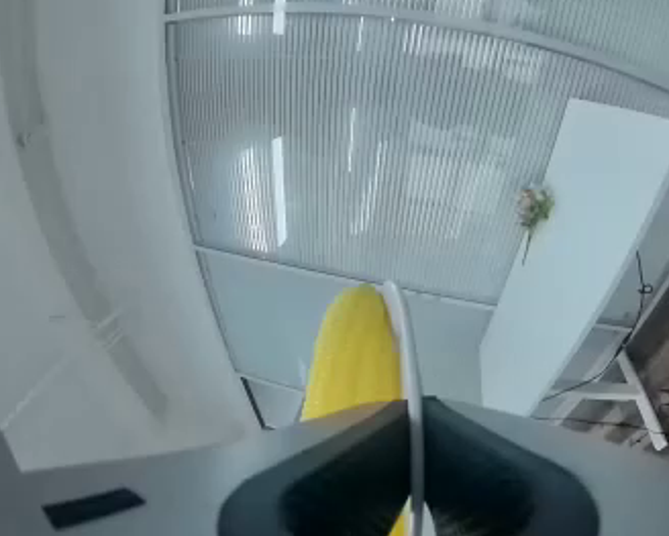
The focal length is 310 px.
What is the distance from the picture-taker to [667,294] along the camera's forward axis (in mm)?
886

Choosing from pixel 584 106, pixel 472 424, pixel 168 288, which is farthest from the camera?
pixel 168 288

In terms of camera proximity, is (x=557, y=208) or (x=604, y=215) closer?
(x=604, y=215)

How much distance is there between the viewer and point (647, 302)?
96.7 cm

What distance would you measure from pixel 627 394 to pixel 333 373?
5.099ft

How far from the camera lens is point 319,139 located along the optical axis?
1129 mm

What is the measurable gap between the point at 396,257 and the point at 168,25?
139.7cm

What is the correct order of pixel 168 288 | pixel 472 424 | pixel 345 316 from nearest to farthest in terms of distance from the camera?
pixel 472 424 < pixel 345 316 < pixel 168 288

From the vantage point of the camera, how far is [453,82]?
2.787 feet

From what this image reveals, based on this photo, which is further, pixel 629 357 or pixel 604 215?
pixel 629 357

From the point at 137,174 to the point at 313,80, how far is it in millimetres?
1122

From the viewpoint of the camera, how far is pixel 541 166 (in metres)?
0.881

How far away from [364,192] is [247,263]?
0.760 m

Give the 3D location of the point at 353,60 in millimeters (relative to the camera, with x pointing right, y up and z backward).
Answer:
(37, 702, -924)

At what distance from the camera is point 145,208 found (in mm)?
1670

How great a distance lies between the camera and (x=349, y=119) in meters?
1.046

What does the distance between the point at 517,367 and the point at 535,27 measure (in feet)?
3.653

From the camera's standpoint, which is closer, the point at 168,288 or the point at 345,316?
the point at 345,316

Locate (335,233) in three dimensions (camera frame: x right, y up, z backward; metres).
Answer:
(0.002, 0.149, -1.341)

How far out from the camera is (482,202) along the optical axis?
1039mm

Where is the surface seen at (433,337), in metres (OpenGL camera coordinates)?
(0.487, -0.357, -1.478)

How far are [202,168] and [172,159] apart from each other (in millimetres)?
161

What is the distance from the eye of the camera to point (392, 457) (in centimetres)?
9.3
